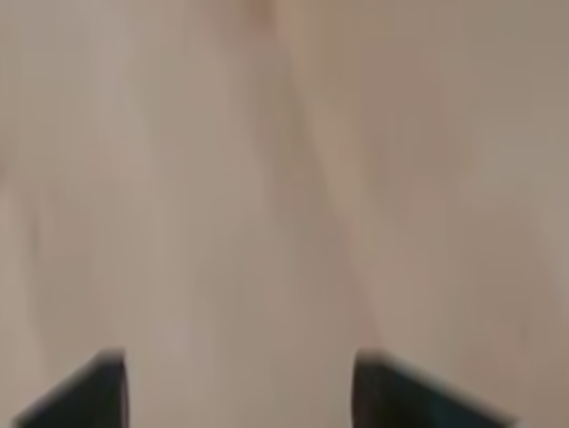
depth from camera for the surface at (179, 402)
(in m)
0.182 meters.
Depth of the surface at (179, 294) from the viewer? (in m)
0.191 meters from the camera.
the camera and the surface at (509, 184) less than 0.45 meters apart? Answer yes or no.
Yes.
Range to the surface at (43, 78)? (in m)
Estimated at 0.216 meters.
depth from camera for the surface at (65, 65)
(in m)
The camera is 0.217 meters from the surface at (65, 65).
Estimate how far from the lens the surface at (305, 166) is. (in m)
I'd estimate 0.198 meters.
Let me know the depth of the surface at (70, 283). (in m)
Estimated at 0.195 meters.
